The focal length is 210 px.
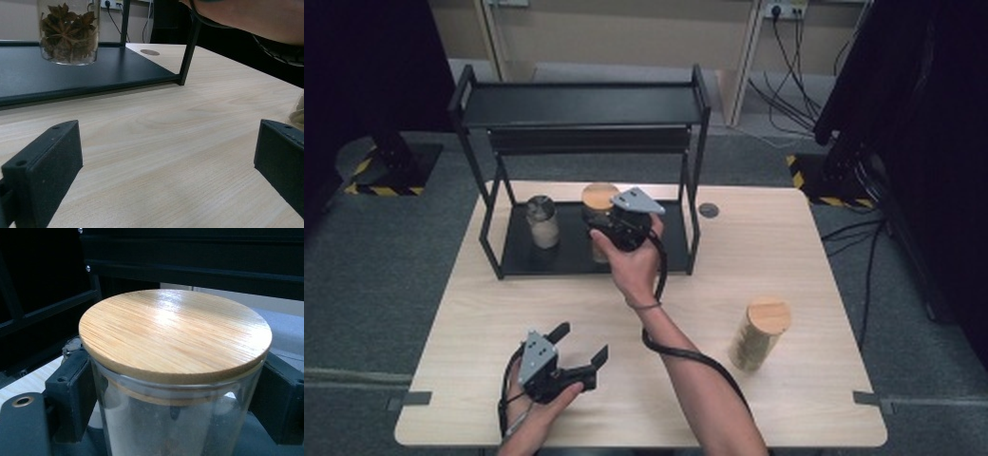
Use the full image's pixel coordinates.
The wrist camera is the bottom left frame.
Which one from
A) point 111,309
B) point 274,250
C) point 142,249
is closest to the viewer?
point 111,309

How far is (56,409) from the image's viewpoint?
0.229ft

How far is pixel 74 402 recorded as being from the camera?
70mm

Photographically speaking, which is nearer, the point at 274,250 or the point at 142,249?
the point at 274,250

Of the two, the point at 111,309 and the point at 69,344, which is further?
the point at 69,344

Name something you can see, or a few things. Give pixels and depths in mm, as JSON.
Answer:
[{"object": "round wooden lid", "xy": [175, 332], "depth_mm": 71}]

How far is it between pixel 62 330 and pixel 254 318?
149.3 centimetres

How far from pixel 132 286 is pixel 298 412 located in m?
1.301

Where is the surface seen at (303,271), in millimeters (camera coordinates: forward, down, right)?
(172, -59, 126)

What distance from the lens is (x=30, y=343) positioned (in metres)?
1.254

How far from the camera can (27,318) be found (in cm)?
23.1

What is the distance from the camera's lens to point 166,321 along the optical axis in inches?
3.06

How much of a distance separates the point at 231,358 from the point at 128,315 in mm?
42

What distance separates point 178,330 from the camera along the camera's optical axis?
72mm

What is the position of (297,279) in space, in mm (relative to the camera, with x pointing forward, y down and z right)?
(177, -53, 125)

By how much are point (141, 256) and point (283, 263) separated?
5.71 inches

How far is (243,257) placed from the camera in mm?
189

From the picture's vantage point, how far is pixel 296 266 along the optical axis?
17.3 centimetres
